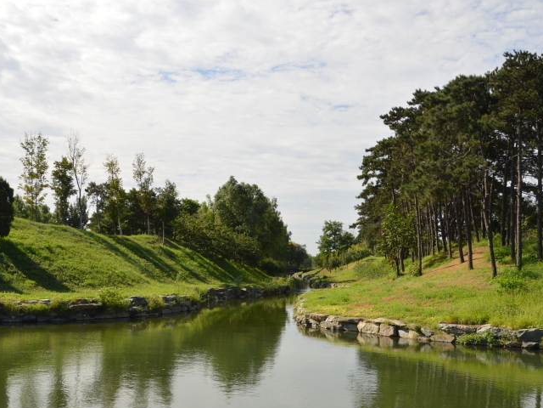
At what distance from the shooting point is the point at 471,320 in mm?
24188

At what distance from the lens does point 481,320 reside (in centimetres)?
2406

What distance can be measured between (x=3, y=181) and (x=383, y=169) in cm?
3777

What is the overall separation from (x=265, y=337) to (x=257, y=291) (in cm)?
3136

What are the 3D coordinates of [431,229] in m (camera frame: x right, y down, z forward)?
(16.91, 2.83, 53.27)

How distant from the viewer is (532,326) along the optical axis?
22.3m

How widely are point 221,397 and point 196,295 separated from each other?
92.9 feet

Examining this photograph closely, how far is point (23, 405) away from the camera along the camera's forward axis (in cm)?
1220

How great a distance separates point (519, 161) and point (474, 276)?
8.13 metres

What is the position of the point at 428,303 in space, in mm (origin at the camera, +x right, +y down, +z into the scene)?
(9101, 5853, 29010)

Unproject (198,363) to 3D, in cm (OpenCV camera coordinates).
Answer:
(-277, 600, 1827)

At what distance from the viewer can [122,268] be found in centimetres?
4753

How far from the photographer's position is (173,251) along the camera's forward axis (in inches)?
2483

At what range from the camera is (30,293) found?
34.2 meters

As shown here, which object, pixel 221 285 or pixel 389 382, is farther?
pixel 221 285

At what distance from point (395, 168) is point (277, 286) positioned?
24077 mm

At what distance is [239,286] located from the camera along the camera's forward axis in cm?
5557

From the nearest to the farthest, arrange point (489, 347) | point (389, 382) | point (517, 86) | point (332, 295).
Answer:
1. point (389, 382)
2. point (489, 347)
3. point (517, 86)
4. point (332, 295)

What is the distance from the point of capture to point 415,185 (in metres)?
36.7

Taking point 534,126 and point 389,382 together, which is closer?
point 389,382

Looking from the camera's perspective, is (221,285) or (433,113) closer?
(433,113)

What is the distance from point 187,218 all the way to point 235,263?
34.8 ft

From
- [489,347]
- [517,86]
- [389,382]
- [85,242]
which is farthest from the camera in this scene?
[85,242]
